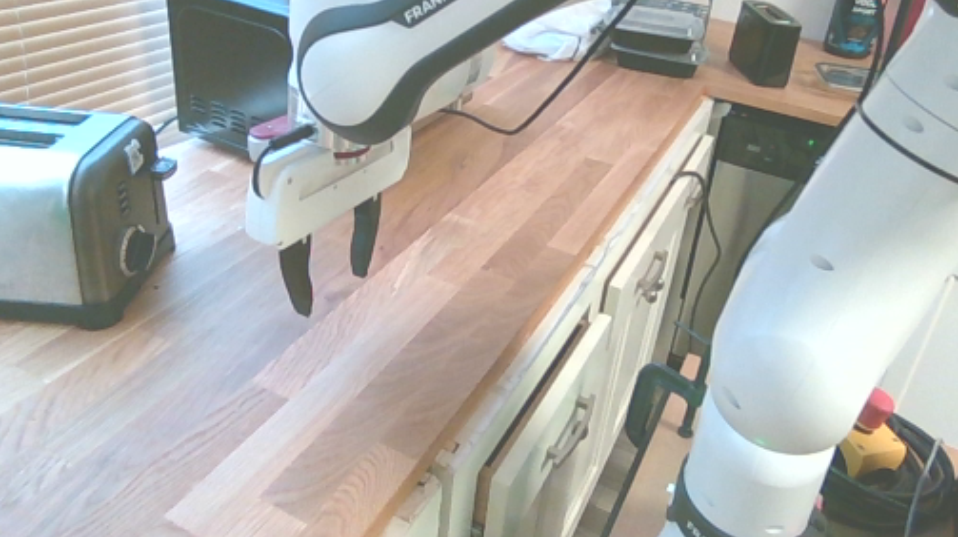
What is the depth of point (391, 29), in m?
0.502
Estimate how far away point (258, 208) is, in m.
0.630
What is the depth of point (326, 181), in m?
0.678
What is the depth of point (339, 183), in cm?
69.3
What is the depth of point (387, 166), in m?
0.758
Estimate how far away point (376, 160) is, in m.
0.737
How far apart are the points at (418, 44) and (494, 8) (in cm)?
5.8
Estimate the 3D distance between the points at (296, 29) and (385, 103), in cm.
16.1
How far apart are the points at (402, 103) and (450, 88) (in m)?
0.068
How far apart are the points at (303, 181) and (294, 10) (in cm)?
14.4
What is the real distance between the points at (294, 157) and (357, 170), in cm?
8.3
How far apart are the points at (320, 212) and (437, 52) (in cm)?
24.8
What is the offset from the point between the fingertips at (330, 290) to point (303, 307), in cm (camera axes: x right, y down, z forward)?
-1.4, 0.8, -4.8
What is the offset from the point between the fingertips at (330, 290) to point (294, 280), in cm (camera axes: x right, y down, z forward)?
-1.9, -1.9, -6.1
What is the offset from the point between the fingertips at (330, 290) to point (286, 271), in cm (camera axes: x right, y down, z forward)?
-2.6, -2.8, -6.2
